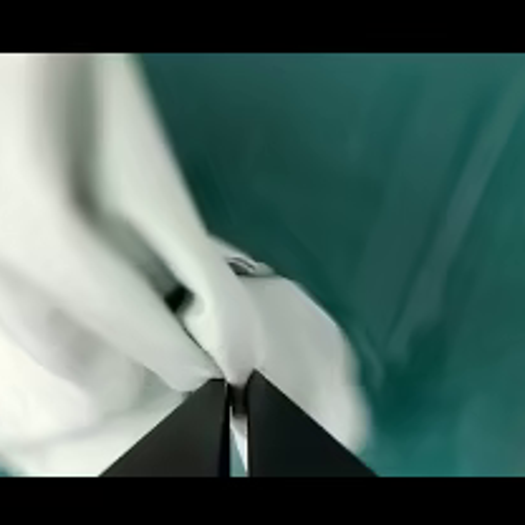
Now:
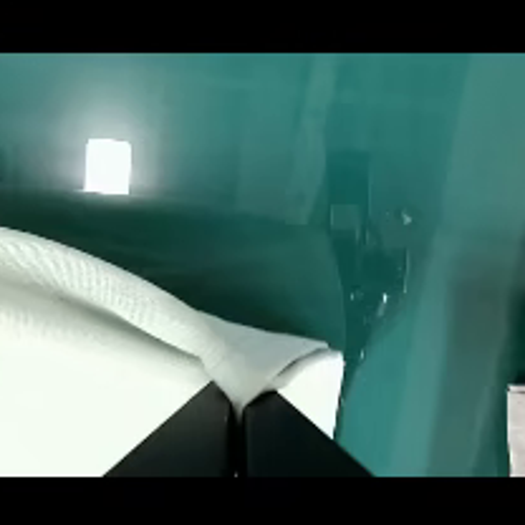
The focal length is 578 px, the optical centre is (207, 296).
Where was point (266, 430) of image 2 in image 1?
on the gripper
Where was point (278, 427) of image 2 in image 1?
on the gripper
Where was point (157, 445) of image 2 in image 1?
on the gripper
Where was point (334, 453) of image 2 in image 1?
on the gripper
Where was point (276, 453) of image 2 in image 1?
on the gripper
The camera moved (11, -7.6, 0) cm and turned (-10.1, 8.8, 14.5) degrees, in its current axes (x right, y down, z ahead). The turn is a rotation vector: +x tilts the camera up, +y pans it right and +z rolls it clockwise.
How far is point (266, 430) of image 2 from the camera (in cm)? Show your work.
Match in image 1: it moves with the camera, so can't triangulate
Depth ≈ 12.6 cm
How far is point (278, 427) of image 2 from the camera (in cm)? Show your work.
Match in image 1: it moves with the camera, so can't triangulate
Depth ≈ 12.6 cm
